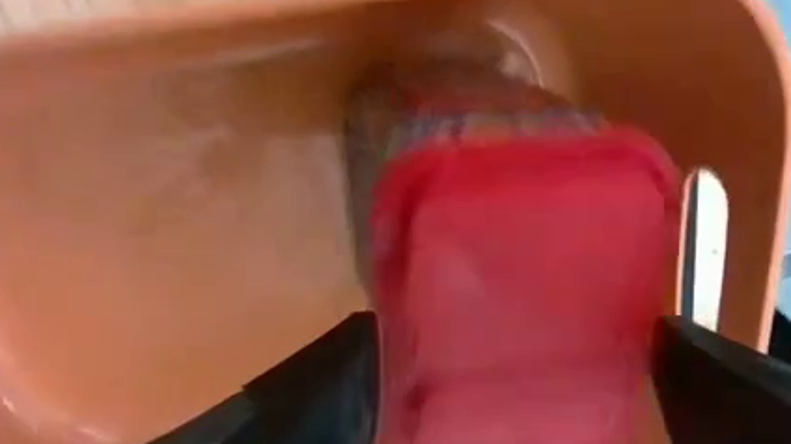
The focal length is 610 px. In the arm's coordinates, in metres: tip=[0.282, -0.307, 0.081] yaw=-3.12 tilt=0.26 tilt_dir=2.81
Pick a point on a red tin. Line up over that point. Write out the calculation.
Red tin: at (513, 299)
Going straight down, the gripper lands at: (522, 339)
Error right in the image: about -0.005 m
Error up in the image: about 0.012 m
Image right, in the arm's axes = (cos(yaw), sin(yaw)) = (cos(-3.12), sin(-3.12)) = (-1.000, -0.022)
Image up, in the arm's axes = (-sin(yaw), cos(yaw)) = (0.022, -1.000)
Move = error right * image right + error up * image up = -0.005 * (-1.000, -0.022) + 0.012 * (0.022, -1.000) = (0.005, -0.012) m
Target = tip + move = (0.282, -0.307) + (0.005, -0.012) = (0.287, -0.319) m
Distance to move = sqrt(0.005^2 + (-0.012)^2) = 0.013 m
Lined up to begin with (within 0.02 m)? 0.013 < 0.02, so yes
